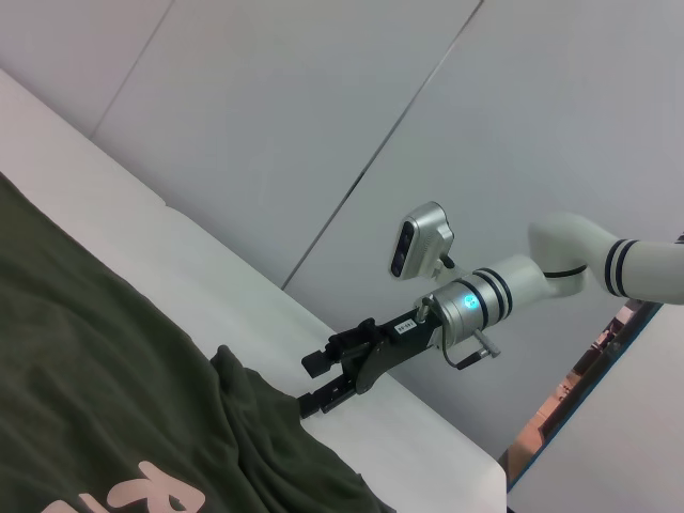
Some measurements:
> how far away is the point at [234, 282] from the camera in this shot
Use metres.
approximately 0.816m
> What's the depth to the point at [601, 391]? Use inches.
approximately 84.0in
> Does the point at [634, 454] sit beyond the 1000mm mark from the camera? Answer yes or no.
yes
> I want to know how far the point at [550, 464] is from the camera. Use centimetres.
approximately 216.3cm
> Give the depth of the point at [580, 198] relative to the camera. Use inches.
approximately 33.3in
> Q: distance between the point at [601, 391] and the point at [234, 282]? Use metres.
approximately 1.695m
